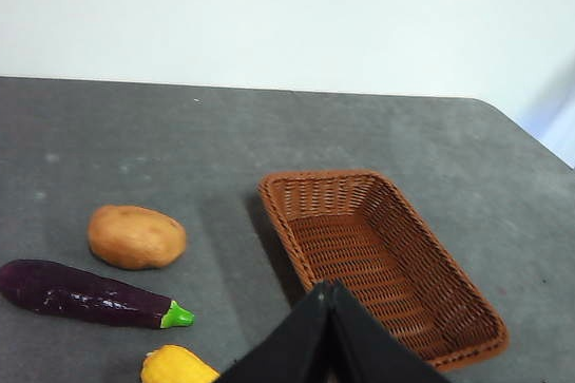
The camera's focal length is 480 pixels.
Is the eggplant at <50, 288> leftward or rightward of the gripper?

The eggplant at <50, 288>? left.

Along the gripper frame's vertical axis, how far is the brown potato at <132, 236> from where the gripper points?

Move 12.2 centimetres down.

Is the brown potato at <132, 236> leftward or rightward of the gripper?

The brown potato at <132, 236>? left.

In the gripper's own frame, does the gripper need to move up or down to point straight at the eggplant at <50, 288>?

Go down.

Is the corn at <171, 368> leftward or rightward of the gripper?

The corn at <171, 368>? left.

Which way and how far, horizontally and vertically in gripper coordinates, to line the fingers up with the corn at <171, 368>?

It's 12.4 centimetres left and 18.6 centimetres down in the gripper's frame.

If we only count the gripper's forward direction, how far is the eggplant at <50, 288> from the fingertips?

Approx. 24.3 centimetres.

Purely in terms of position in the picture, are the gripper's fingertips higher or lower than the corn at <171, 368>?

The gripper's fingertips are higher in the picture.

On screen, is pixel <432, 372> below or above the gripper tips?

In the 2D image, pixel <432, 372> is below the gripper tips.

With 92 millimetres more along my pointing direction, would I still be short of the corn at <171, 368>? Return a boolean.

true

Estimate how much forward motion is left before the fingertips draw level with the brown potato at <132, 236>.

Something like 30.4 centimetres.

